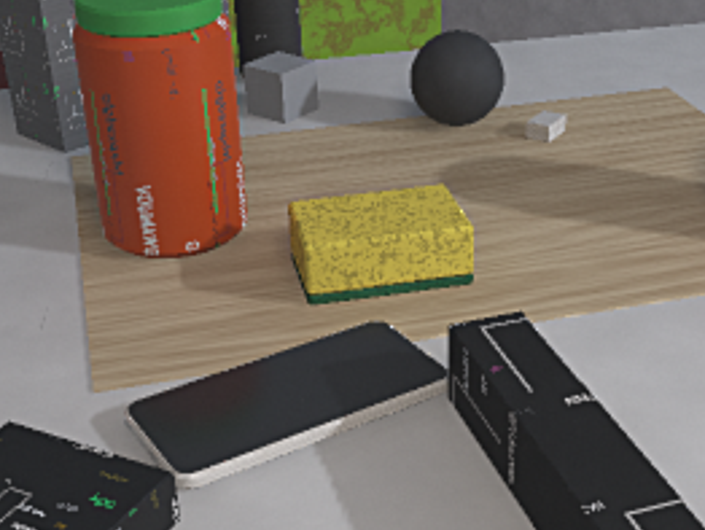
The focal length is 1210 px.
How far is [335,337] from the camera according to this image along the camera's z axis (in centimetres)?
63.1

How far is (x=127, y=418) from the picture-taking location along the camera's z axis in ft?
1.89

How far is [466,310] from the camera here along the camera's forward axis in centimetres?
66.6

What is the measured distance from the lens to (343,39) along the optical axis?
190.5 centimetres

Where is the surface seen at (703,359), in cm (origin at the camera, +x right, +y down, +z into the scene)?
(18.1, 4.8, 61.5)

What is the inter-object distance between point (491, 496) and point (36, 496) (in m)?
0.19

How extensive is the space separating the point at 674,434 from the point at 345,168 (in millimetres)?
360

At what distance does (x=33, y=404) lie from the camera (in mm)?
604

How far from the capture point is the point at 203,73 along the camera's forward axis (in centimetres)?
69.0

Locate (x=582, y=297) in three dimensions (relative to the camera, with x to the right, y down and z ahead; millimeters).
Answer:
(129, 18, 674)

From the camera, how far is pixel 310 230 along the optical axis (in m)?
0.68

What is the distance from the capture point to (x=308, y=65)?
3.068 ft
